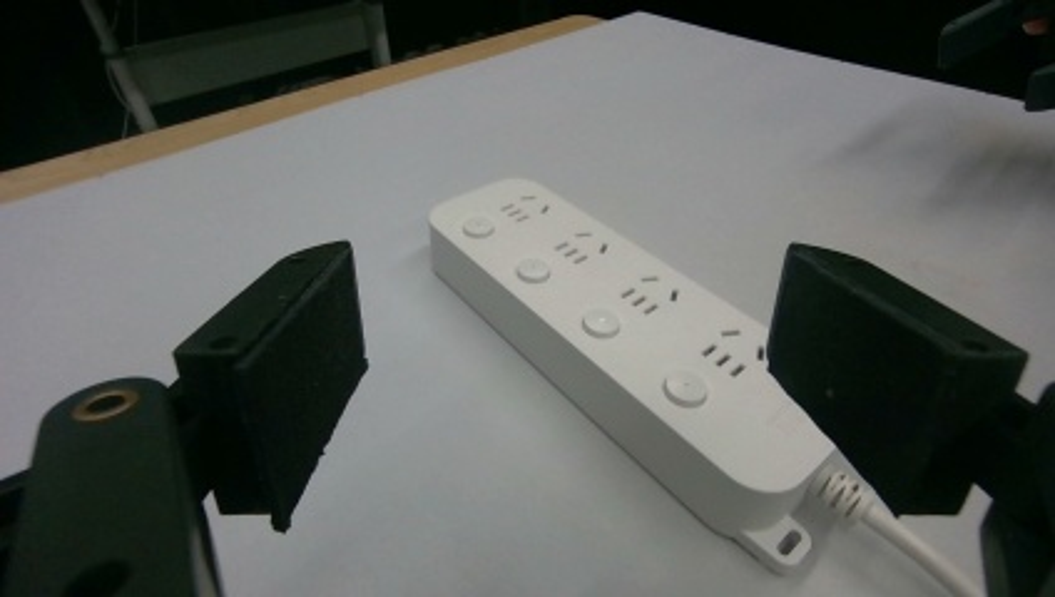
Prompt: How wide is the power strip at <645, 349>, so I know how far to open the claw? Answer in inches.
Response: 3 in

